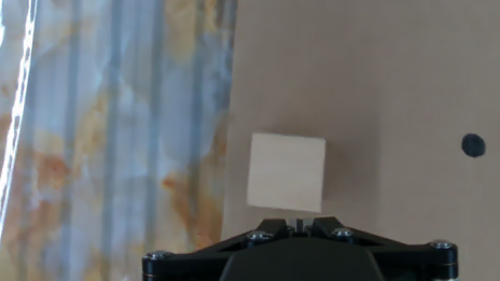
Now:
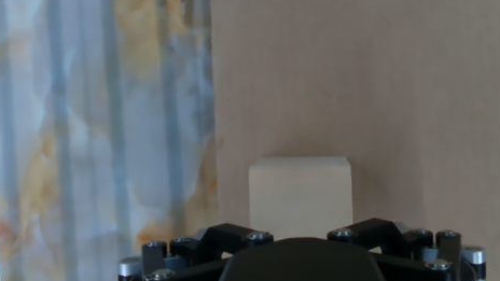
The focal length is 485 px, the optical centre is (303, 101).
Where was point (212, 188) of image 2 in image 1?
[222, 151]
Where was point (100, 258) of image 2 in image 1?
[131, 195]
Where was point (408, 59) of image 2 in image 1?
[381, 71]
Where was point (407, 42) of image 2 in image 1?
[382, 58]
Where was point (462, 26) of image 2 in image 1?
[424, 51]
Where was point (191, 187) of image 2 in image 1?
[206, 149]
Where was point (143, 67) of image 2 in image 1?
[181, 53]
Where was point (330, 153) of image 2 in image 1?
[314, 134]
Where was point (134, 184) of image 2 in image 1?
[163, 141]
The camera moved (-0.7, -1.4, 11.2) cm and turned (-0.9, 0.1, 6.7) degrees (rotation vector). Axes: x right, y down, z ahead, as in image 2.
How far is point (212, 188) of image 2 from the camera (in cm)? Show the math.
Match in image 1: (222, 151)
Lens distortion: small
Corrected for the turn = (222, 151) rotated by (0.9, -0.1, -6.7) degrees = (227, 152)
Disparity in y = 152 - 188 = -36 px
Pixels from centre = 152 - 101 = 51 px
Depth = (focal length * move down - pixels from centre * move ahead) / disparity = (485 * (-1.4) - 51 * 11.2) / (-36) = (-679 - 571.2) / (-36) = -1250.2 / (-36) = 34.7 cm
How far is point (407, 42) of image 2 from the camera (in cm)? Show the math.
Match in image 1: (382, 58)
Lens distortion: small
Corrected for the turn = (382, 58) rotated by (0.9, -0.1, -6.7) degrees = (375, 41)
Disparity in x = 375 - 407 = -32 px
Pixels from centre = 375 - 303 = 72 px
Depth = (focal length * move right - pixels from centre * move ahead) / disparity = (485 * (-0.7) - 72 * 11.2) / (-32) = (-339.5 - 806.4) / (-32) = -1145.9 / (-32) = 35.8 cm
